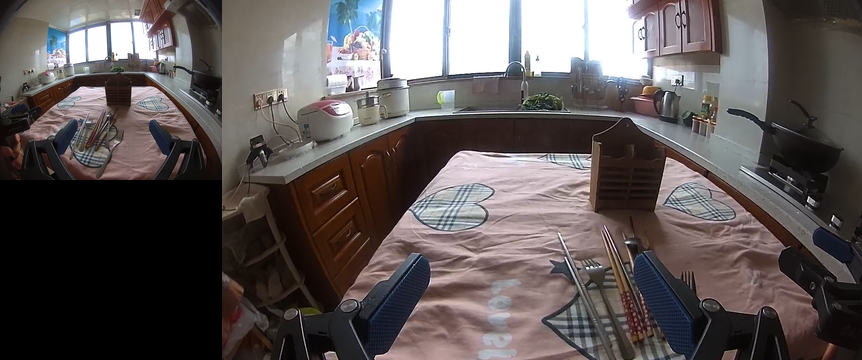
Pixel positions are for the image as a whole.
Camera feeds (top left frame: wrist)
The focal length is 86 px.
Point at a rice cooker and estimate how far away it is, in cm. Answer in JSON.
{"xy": [45, 77], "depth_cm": 108.2}
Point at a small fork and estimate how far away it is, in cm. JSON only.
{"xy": [85, 135], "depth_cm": 28.4}
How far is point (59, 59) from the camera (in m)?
1.939
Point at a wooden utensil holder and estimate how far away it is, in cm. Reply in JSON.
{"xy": [118, 94], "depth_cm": 47.4}
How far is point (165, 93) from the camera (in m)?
0.654
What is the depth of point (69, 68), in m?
1.708
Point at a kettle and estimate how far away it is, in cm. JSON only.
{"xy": [161, 68], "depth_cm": 139.5}
